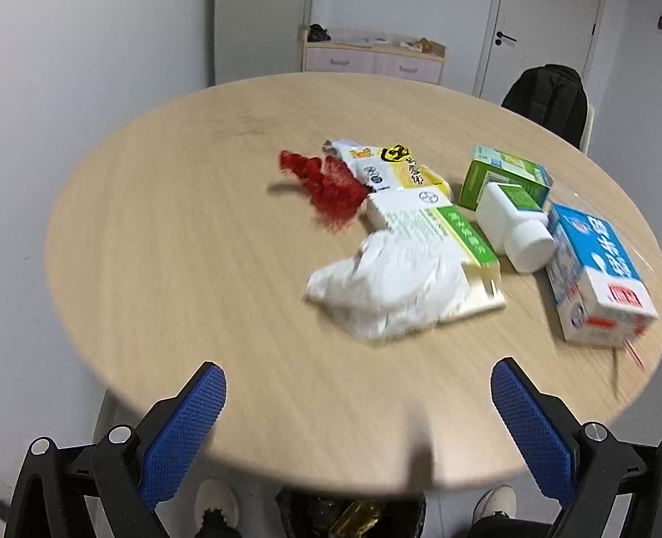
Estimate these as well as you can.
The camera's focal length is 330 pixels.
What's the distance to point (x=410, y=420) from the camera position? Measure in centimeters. 14.2
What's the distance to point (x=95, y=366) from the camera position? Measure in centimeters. 15.0
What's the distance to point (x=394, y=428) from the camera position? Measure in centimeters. 14.0
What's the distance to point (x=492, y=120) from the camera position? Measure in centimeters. 52.1
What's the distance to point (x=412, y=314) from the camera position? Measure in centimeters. 16.6
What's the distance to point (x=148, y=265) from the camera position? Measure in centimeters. 21.1
